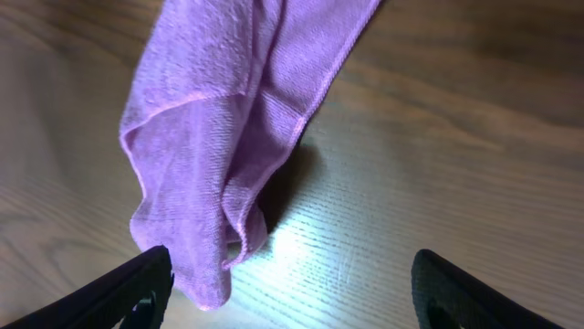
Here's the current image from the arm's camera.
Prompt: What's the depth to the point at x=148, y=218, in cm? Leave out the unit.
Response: 24.1

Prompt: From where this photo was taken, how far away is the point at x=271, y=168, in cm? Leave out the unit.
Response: 19.9

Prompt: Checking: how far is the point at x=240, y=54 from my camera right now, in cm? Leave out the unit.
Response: 18.4

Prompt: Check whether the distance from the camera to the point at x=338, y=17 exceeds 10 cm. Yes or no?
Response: Yes.

